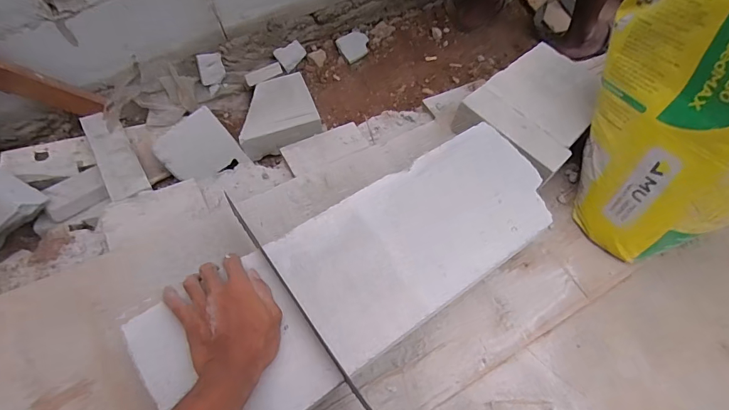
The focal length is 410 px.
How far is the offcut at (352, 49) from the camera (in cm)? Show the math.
Endpoints: (340, 53), (368, 38)
Real span ≈ 9.0 cm
Apparent span = √((368 − 340)² + (53 − 38)²) = 32 px
Distance from the camera = focal length × real span ÷ apparent span = 410 × 9.0 ÷ 32 = 115.3 cm
